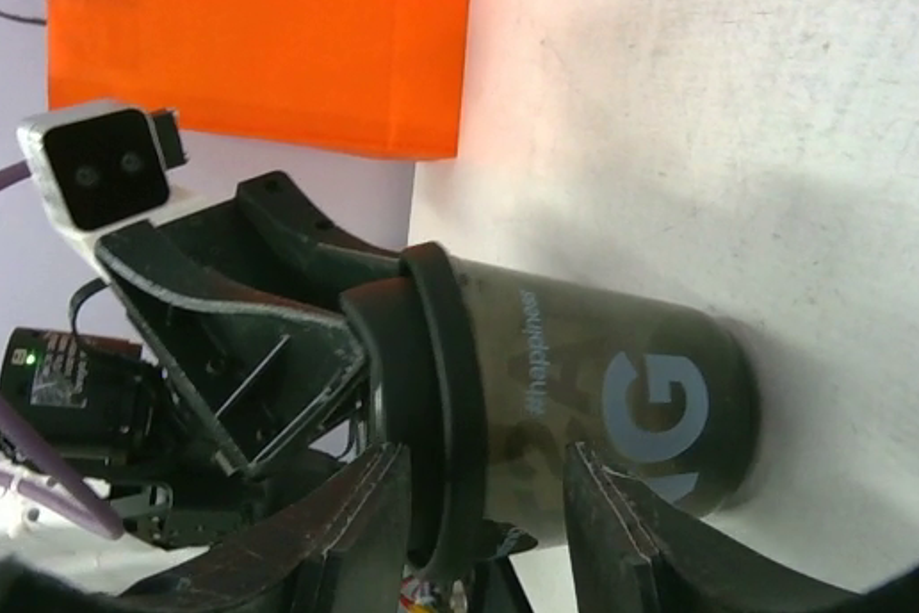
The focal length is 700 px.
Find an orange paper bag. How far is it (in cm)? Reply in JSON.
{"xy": [309, 32], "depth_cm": 47.6}
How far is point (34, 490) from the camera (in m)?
0.38
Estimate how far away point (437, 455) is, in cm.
16.2
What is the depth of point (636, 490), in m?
0.11
